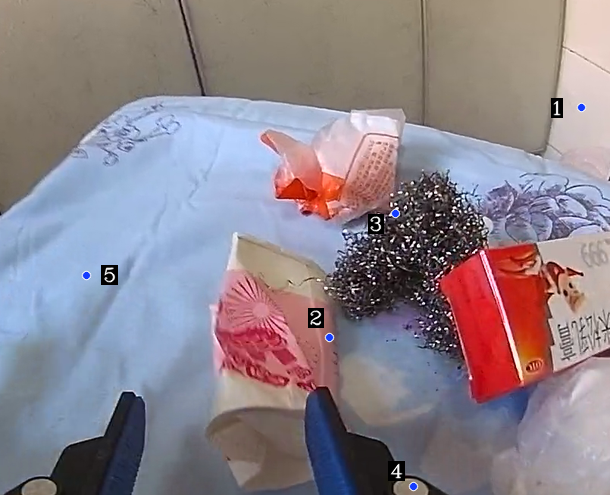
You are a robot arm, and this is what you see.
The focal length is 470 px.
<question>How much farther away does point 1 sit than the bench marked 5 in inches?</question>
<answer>25.5 inches more distance.</answer>
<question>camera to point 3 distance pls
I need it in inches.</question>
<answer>The depth is 6.8 inches.</answer>
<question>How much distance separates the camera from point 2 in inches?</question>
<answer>6.9 inches from the camera.</answer>
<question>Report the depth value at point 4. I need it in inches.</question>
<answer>3.1 inches.</answer>
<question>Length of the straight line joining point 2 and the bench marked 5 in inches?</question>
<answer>~5.3 inches</answer>
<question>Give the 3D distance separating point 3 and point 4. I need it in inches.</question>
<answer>It comes to 4.4 inches.</answer>
